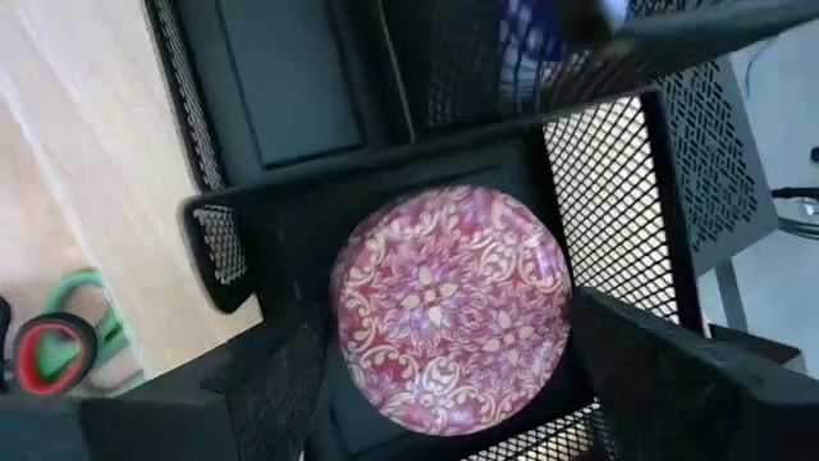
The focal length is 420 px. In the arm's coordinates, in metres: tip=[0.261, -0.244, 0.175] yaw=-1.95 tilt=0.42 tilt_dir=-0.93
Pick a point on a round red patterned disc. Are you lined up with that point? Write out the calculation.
Round red patterned disc: at (448, 307)
Where the gripper would land: (452, 303)
Offset right in the picture ≈ -0.004 m
Offset up in the picture ≈ 0.000 m
Picture right, in the arm's axes = (cos(yaw), sin(yaw)) = (cos(-1.95), sin(-1.95)) = (-0.370, -0.929)
Picture up, in the arm's axes = (-sin(yaw), cos(yaw)) = (0.929, -0.370)
Move = offset right × picture right + offset up × picture up = -0.004 × (-0.370, -0.929) + 0.000 × (0.929, -0.370) = (0.001, 0.004) m
New position = tip + move = (0.261, -0.244) + (0.001, 0.004) = (0.262, -0.240) m
Length of the move = √(0.001² + 0.004²) = 0.004 m
Lined up (within 0.02 m)? 0.004 < 0.02, so yes
